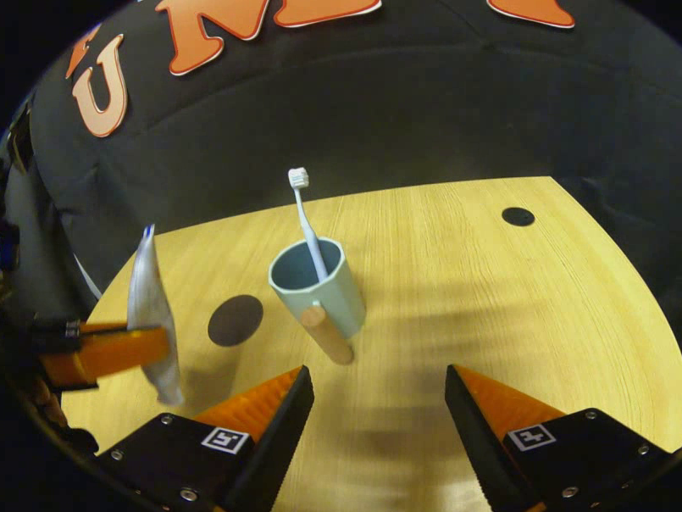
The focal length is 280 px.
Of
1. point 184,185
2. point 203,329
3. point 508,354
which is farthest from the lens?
point 184,185

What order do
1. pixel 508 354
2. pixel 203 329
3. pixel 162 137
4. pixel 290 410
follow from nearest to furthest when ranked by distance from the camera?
pixel 290 410, pixel 508 354, pixel 203 329, pixel 162 137

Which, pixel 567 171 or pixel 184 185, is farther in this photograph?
pixel 184 185

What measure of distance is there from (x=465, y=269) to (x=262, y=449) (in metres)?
0.295

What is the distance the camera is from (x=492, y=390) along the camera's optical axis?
102 mm

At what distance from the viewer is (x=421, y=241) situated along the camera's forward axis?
356 millimetres

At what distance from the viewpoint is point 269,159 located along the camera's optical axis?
0.465 meters

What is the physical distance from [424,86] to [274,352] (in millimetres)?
459

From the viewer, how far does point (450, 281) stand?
0.958 feet

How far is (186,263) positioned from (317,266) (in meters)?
0.393

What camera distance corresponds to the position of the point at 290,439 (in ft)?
0.323

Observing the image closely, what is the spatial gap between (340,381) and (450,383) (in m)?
0.137

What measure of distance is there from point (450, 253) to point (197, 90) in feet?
1.727

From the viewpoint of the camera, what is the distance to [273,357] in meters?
0.281

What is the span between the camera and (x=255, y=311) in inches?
13.51

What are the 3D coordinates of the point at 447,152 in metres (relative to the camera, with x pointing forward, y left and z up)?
(0.404, -0.177, 0.202)

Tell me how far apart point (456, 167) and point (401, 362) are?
37.8 cm

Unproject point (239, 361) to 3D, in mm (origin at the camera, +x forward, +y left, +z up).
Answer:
(287, 125, -141)

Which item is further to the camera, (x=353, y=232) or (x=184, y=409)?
(x=353, y=232)

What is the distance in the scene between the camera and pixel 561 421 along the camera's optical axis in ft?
0.186

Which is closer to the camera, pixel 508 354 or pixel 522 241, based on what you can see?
pixel 508 354

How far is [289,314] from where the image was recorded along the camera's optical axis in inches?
12.76

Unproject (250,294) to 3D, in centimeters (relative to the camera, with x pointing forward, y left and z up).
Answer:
(37.1, 13.1, -6.2)
